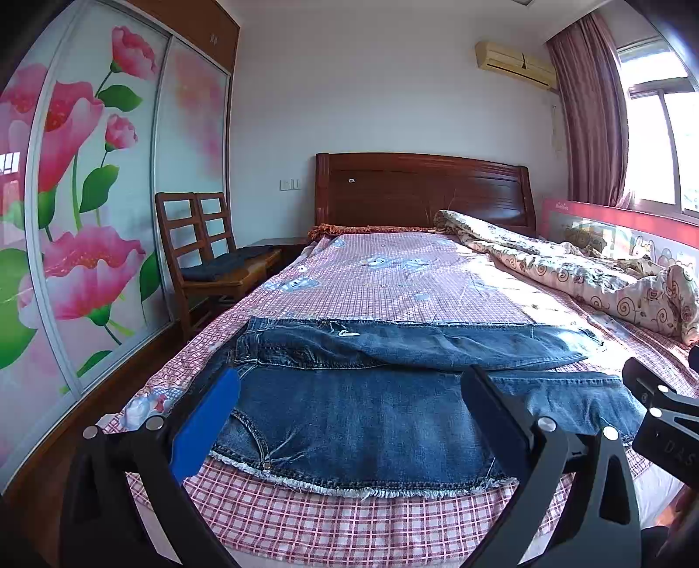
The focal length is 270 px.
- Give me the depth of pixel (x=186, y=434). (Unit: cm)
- The camera is 6.4 cm from pixel (x=186, y=434).
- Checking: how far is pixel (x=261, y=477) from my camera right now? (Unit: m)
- It's roughly 0.206 m from the lens.
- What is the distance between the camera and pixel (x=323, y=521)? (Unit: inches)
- Somewhere near 7.0 in.
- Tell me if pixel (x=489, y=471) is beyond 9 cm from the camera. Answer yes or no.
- Yes.
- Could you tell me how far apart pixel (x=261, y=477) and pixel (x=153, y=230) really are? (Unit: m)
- approx 1.539 m
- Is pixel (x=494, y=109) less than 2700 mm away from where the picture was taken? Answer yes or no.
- Yes.
